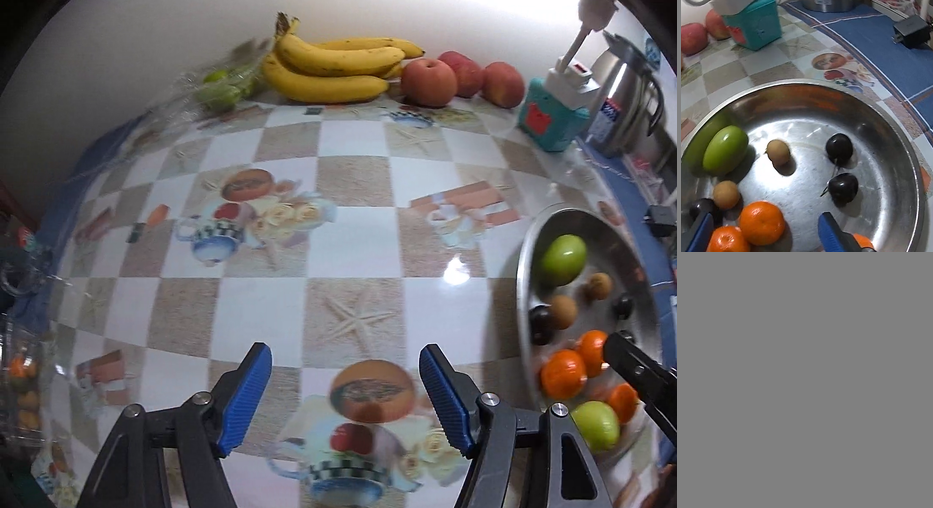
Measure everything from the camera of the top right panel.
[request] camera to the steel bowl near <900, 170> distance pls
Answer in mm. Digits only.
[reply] 154
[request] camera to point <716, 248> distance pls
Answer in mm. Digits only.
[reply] 112
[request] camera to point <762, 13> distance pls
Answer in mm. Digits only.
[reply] 257
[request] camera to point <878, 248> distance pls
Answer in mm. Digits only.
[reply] 129
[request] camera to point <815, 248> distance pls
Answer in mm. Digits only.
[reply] 137
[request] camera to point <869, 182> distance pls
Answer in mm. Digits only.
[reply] 167
